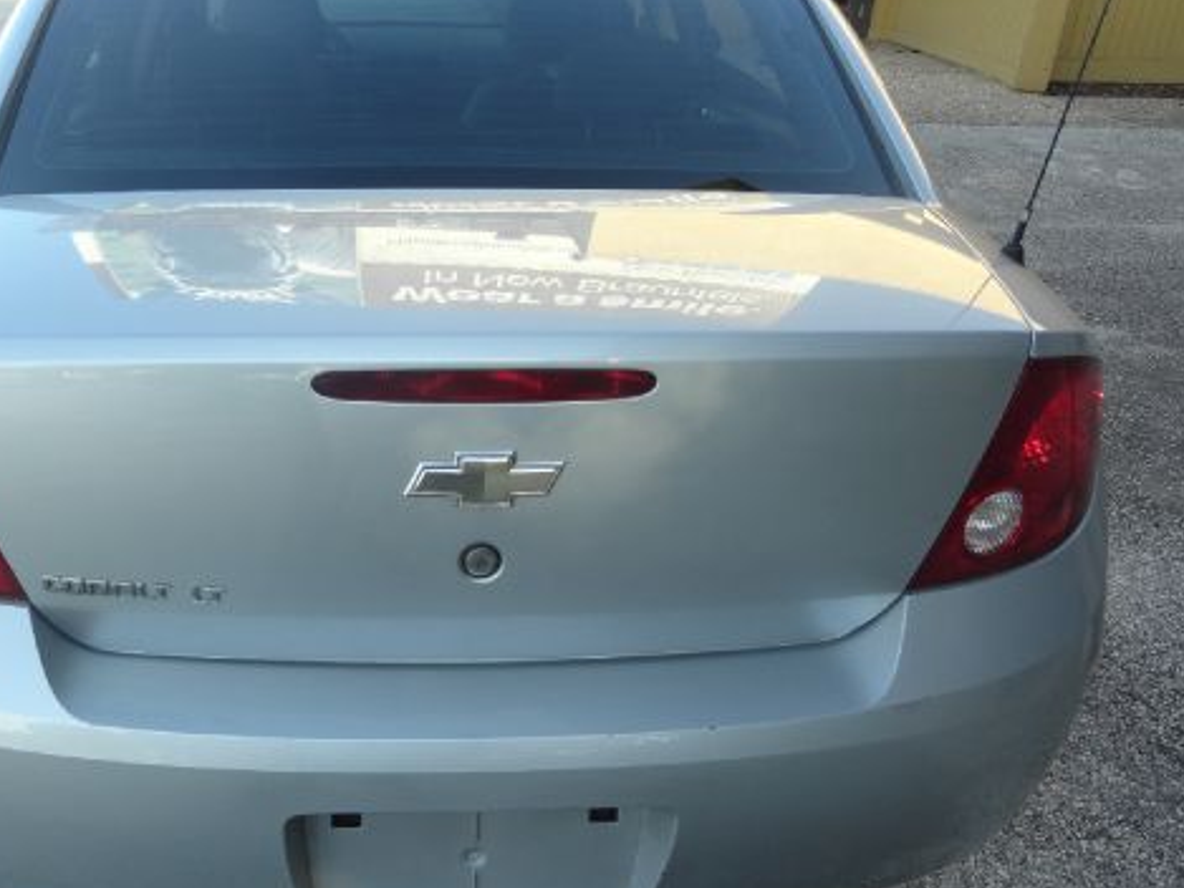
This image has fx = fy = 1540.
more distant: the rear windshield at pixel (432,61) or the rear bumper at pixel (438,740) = rear windshield
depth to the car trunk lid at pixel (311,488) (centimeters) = 177.2
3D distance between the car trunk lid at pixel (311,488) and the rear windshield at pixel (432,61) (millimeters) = 1054
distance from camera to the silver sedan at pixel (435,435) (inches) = 68.7
